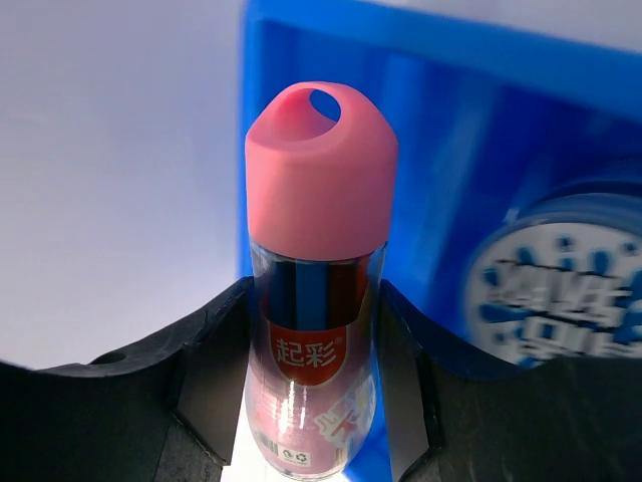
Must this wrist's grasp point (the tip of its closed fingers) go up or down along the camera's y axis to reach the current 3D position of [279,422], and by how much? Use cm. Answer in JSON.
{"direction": "down", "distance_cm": 4.3}

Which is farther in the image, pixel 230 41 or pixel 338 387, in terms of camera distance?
pixel 230 41

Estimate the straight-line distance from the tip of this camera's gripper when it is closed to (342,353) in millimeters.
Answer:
33

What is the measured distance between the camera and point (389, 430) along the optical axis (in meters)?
0.110

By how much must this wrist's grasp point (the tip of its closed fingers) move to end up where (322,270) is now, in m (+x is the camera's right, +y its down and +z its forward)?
(0.004, -0.010, -0.038)

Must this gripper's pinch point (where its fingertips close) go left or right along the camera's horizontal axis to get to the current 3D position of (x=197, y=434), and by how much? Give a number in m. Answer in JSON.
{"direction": "left", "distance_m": 0.022}

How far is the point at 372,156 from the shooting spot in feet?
0.335

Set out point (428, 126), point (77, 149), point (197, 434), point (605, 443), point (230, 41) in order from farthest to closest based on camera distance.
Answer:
point (230, 41) > point (77, 149) > point (428, 126) > point (197, 434) > point (605, 443)

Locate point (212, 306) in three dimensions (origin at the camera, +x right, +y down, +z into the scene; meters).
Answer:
(-0.033, 0.019, 0.112)

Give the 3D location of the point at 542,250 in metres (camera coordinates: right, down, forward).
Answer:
(0.055, 0.003, 0.101)

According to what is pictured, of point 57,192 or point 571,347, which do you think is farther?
point 57,192

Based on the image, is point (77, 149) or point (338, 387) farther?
point (77, 149)

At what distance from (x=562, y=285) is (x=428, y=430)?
5.8 cm

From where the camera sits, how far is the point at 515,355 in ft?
0.378

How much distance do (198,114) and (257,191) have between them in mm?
131

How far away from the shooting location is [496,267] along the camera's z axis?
112mm

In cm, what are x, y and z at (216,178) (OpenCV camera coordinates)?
(-7.0, -3.7, 24.3)

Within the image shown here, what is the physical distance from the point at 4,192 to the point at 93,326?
3.73 inches

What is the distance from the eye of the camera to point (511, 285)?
11.0 centimetres

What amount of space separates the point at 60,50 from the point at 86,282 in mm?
117

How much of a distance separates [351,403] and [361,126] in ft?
0.296

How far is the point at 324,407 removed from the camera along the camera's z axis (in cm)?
12.8

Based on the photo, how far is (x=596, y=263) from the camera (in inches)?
3.63

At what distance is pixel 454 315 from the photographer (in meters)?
0.163

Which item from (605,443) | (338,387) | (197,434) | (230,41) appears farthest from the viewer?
(230,41)

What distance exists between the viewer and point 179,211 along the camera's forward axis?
236 mm

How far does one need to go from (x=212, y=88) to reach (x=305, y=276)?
0.149 m
